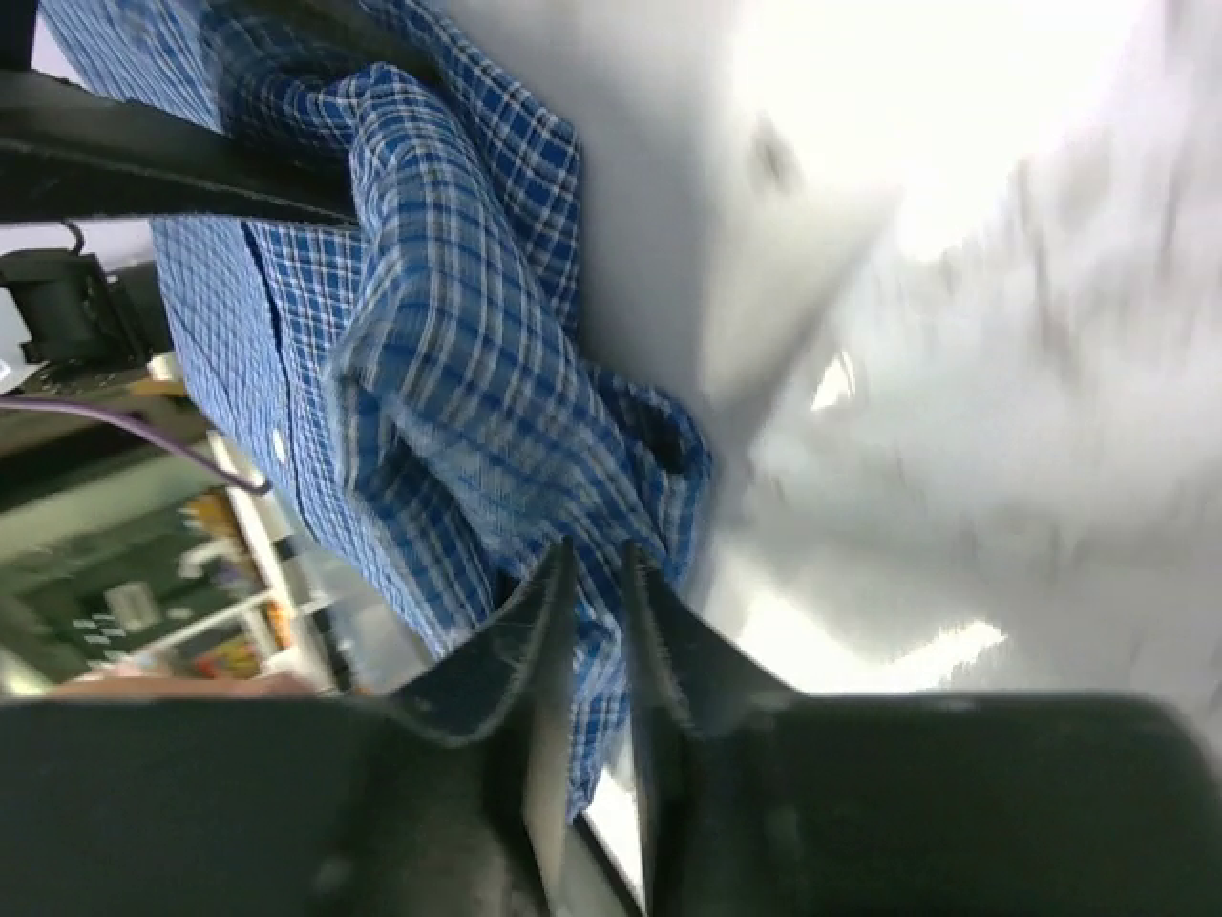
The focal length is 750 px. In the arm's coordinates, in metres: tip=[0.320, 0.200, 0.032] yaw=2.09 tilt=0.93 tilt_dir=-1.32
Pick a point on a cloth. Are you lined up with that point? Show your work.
Cloth: pixel (392, 367)
Spot straight below the gripper: (597, 564)
Gap right in the picture ≈ -0.015 m
Gap up in the picture ≈ 0.049 m
Picture right, in the arm's axes = (cos(yaw), sin(yaw)) = (cos(2.09), sin(2.09)) = (-0.496, 0.868)
Picture up, in the arm's axes = (-sin(yaw), cos(yaw)) = (-0.868, -0.496)
Move = gap right × picture right + gap up × picture up = -0.015 × (-0.496, 0.868) + 0.049 × (-0.868, -0.496) = (-0.035, -0.037) m
Target = tip + move = (0.320, 0.200) + (-0.035, -0.037) = (0.285, 0.163) m
Length of the move = √((-0.035)² + (-0.037)²) = 0.051 m
Lined up (within 0.02 m)? 0.051 ≥ 0.02, so no
